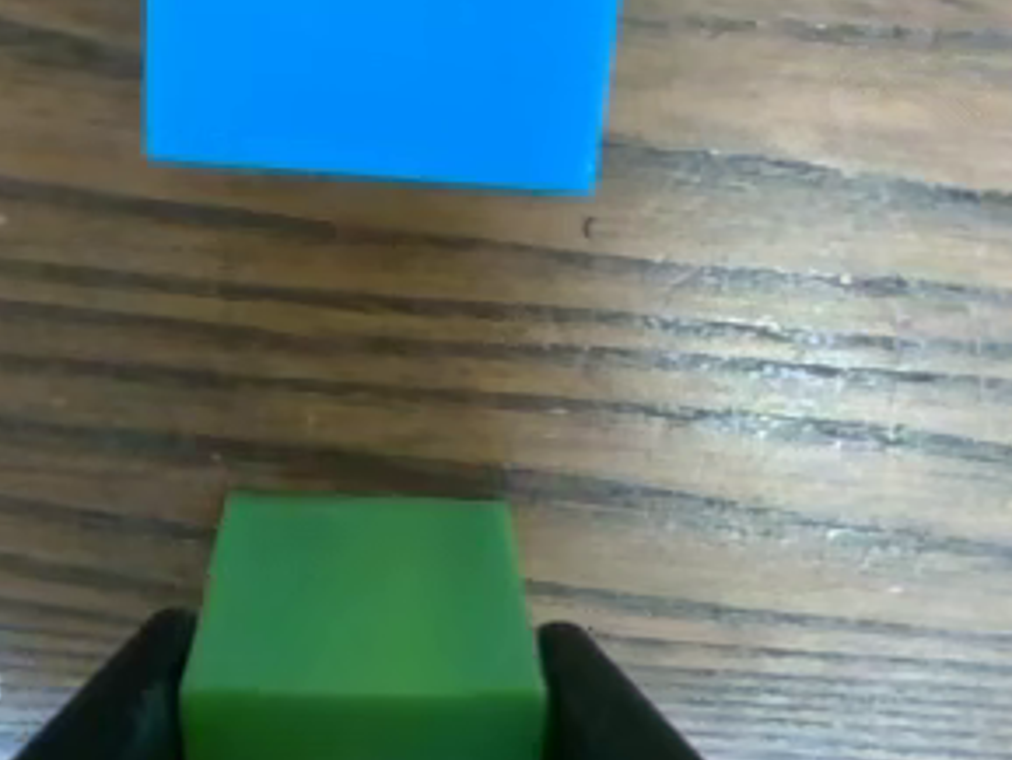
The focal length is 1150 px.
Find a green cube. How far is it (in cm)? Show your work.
Pixel: (358, 698)
Edges: (183, 716), (544, 716)
Size in the image = 544 - 183 = 361 px
Actual size ≈ 2.5 cm
Depth = focal length × actual size / size in the image = 1150 × 2.5 / 361 = 8.0 cm
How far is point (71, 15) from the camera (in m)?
0.09
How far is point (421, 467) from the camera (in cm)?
10.3
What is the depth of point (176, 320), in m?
0.10
